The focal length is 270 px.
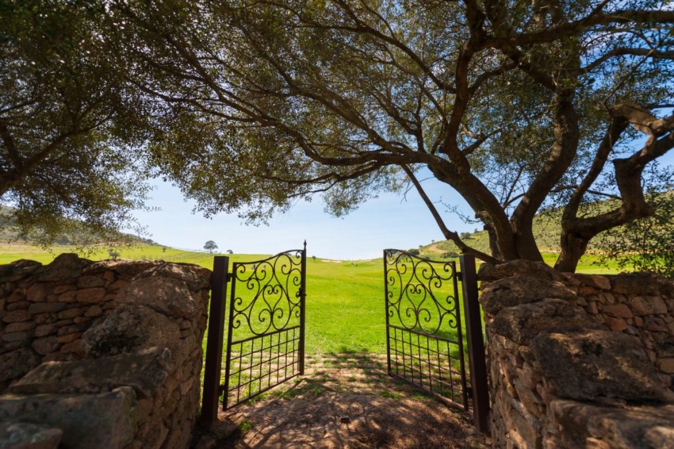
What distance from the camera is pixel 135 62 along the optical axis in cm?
483

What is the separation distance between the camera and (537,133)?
5.91 meters

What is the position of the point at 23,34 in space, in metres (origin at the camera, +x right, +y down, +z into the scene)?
(-3.81, -2.31, 3.30)

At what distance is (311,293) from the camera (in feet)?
53.1

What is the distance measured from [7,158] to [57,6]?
4.23 metres

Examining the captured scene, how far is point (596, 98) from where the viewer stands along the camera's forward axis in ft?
17.6

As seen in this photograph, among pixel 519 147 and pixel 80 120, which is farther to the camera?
pixel 519 147

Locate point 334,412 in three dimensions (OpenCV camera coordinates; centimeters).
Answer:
(-5, 303, 438)

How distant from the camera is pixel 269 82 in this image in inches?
221

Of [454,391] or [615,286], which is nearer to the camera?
[615,286]

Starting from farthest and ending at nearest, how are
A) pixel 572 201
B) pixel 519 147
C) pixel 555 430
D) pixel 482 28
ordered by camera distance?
pixel 519 147
pixel 572 201
pixel 482 28
pixel 555 430

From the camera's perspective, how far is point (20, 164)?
543cm

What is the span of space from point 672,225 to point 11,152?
13.1 meters

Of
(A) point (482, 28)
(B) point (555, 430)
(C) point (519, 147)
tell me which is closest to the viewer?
(B) point (555, 430)

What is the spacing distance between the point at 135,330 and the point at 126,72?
4.63 m

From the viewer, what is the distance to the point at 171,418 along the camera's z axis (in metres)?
2.91

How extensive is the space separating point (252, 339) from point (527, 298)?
4092 millimetres

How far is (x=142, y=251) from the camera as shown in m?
10.5

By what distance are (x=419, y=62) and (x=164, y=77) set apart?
15.6ft

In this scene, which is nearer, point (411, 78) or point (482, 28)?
point (482, 28)

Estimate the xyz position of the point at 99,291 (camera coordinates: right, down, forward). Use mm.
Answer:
(-3495, 991, 3990)

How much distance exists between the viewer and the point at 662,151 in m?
3.87

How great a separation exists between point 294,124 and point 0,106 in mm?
5550
